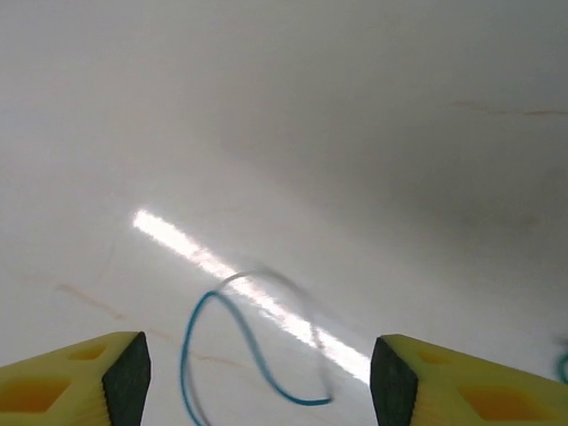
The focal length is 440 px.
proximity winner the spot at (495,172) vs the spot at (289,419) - The spot at (495,172)
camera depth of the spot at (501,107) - 14.5 cm
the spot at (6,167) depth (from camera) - 20.5 cm
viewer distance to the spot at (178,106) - 17.6 cm
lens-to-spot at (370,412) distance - 17.1 cm
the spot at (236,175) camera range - 17.3 cm
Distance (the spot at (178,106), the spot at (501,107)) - 11.8 cm
